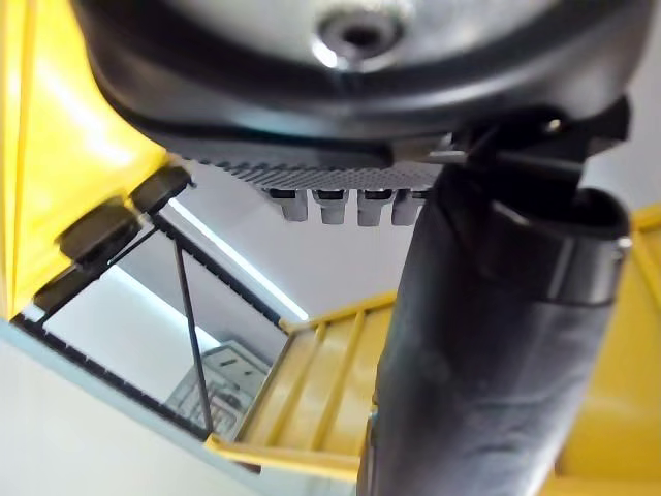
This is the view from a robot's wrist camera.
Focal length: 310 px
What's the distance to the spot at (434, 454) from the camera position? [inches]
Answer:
2.6in
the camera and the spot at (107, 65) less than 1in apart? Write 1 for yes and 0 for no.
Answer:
0
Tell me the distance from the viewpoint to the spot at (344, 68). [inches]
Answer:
1.7in
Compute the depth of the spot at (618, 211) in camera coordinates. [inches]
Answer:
1.9in
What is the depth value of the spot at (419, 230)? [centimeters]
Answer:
6.2cm
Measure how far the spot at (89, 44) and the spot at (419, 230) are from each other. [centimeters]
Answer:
6.2cm
